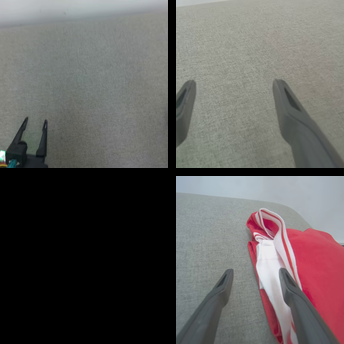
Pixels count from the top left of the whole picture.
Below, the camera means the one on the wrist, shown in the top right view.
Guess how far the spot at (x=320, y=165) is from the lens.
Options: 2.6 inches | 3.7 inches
2.6 inches
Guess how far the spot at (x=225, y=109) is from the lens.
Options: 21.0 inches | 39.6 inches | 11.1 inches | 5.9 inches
5.9 inches
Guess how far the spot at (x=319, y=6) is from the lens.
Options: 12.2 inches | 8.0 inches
12.2 inches
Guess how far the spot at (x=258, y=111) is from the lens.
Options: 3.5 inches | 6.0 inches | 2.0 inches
6.0 inches
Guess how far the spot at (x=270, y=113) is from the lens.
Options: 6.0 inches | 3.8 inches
6.0 inches
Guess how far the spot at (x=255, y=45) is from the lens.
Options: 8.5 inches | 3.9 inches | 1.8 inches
8.5 inches
